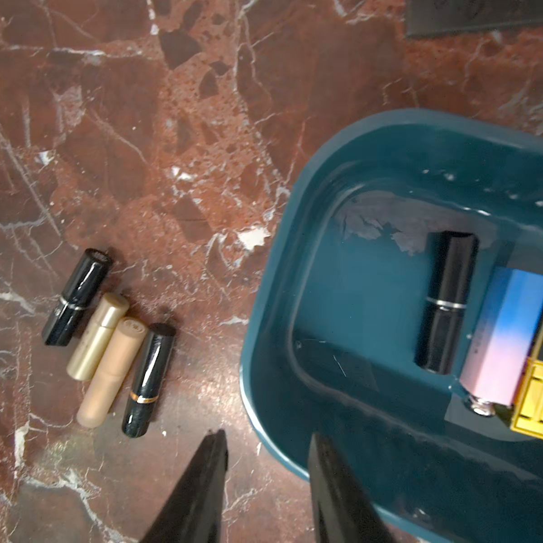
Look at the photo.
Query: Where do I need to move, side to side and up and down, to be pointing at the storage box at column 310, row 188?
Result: right 1.9 cm / up 5.7 cm
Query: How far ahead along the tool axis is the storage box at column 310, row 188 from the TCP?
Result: 7.9 cm
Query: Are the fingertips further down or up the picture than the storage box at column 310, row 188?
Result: down
